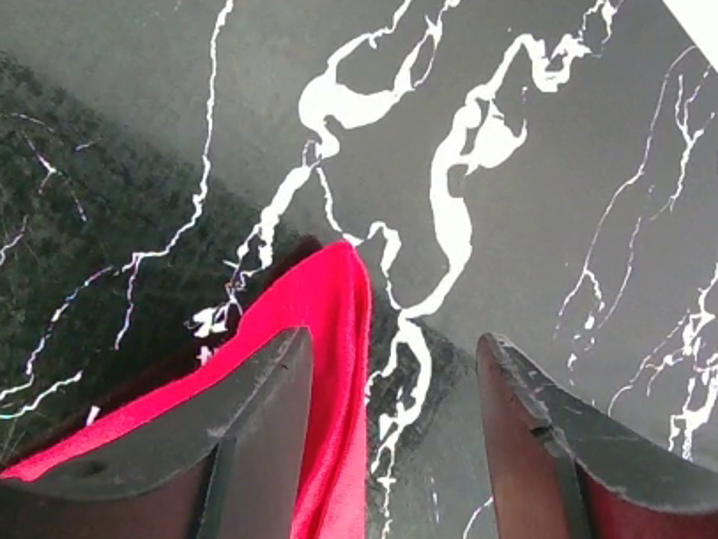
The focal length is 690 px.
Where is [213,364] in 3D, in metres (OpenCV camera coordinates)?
(-0.033, 0.021, 0.157)

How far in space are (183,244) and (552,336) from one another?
0.12 m

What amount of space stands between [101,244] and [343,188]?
5.8 cm

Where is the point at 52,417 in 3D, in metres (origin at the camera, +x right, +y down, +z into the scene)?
(-0.063, 0.031, 0.146)

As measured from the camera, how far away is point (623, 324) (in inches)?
8.87

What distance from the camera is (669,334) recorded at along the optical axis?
0.24m

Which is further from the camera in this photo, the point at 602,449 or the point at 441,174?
the point at 441,174

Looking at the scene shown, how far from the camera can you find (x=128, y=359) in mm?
152

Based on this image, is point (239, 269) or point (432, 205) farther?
point (432, 205)

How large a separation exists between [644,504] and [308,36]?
0.14m

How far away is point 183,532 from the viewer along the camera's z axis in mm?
68

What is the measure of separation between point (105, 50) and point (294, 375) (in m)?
0.08

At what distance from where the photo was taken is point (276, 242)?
0.17 meters

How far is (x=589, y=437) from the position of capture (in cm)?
8.9

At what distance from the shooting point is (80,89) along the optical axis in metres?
0.14

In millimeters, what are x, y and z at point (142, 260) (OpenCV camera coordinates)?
(-46, -2, 151)

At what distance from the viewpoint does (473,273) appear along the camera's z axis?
19.3 centimetres

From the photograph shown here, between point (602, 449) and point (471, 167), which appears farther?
point (471, 167)

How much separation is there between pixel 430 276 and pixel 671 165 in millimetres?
104

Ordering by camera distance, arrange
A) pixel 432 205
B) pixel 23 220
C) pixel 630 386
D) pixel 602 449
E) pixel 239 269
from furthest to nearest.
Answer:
pixel 630 386 → pixel 432 205 → pixel 239 269 → pixel 23 220 → pixel 602 449

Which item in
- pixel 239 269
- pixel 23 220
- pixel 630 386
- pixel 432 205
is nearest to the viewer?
pixel 23 220

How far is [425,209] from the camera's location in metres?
0.18
